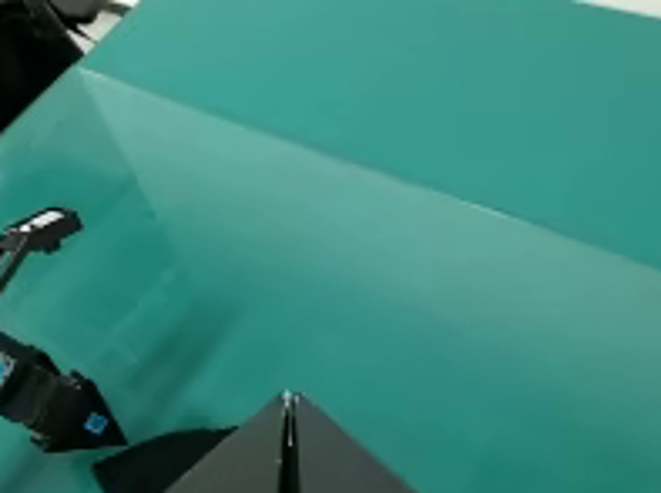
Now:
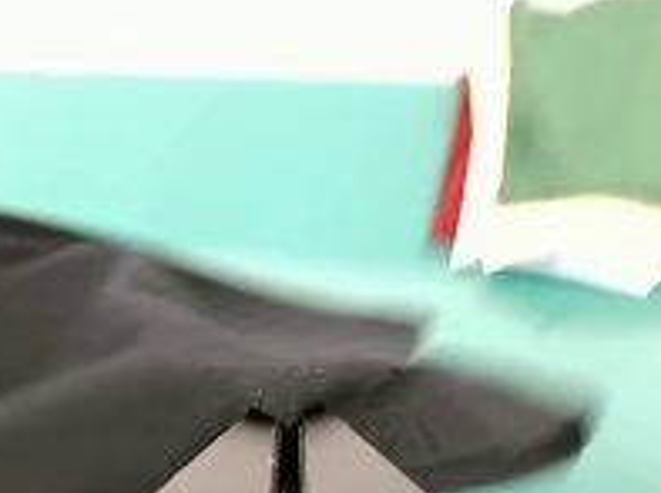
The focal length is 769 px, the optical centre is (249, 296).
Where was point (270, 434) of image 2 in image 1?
on the gripper
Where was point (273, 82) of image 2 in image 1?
out of view
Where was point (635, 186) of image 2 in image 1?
out of view
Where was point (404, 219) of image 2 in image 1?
out of view
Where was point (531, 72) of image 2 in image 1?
out of view
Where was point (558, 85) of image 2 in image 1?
out of view
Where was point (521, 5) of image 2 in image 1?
out of view
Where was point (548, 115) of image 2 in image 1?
out of view
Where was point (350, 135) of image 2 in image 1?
out of view
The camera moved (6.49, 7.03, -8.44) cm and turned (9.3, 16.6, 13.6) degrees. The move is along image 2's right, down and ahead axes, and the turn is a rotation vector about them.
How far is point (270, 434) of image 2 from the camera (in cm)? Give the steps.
In image 1: it moves with the camera, so can't triangulate
Estimated depth ≈ 14.3 cm
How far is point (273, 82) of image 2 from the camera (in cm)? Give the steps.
In image 1: out of view, so can't triangulate
Estimated depth ≈ 96.5 cm
